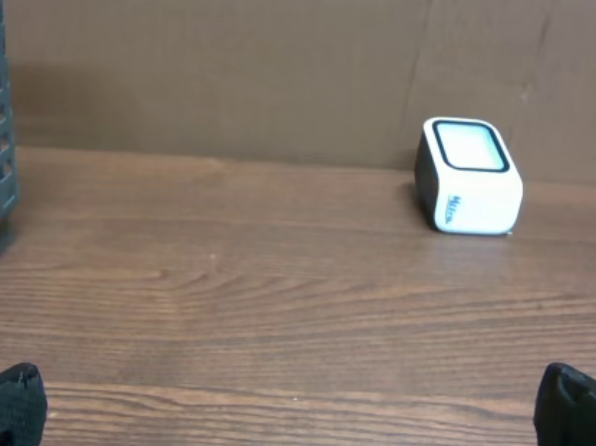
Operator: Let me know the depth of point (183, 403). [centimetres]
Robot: 28.3
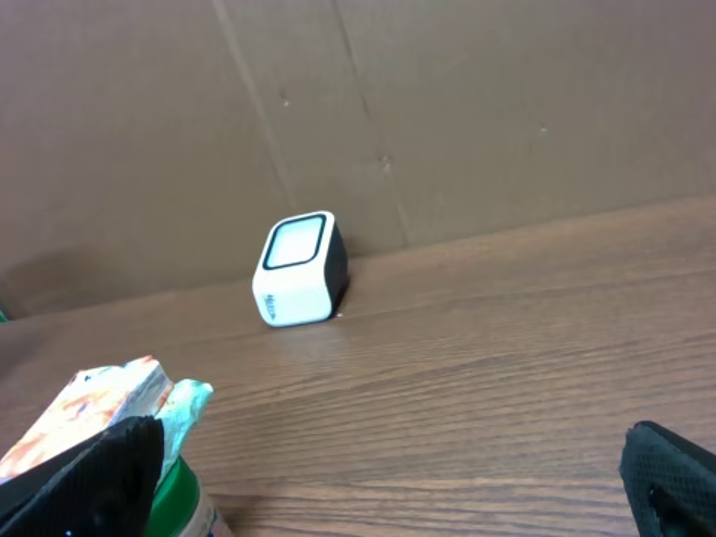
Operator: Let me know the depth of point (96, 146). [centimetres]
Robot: 72.5
